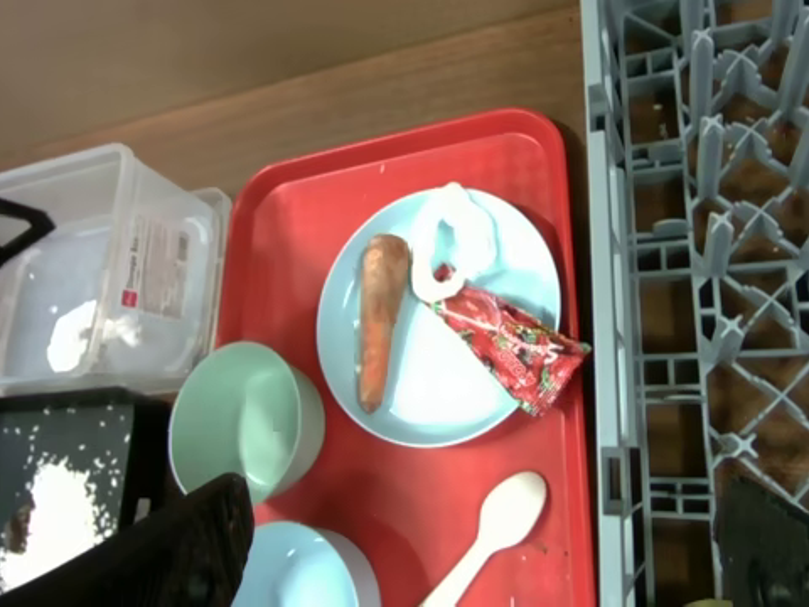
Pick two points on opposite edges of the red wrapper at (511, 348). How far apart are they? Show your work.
Actual size ≈ 10.1 cm
Edge pixels: (441, 300), (566, 385)
Size in the image = √((566 − 441)² + (385 − 300)²) = 151 px
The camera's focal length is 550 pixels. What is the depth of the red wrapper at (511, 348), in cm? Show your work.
Depth = focal length × actual size ÷ size in the image = 550 × 10.1 ÷ 151 = 36.8 cm
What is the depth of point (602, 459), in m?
0.242
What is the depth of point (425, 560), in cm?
35.8
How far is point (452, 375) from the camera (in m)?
0.382
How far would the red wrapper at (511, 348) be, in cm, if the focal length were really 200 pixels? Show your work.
Depth = focal length × actual size ÷ size in the image = 200 × 10.1 ÷ 151 = 13.4 cm
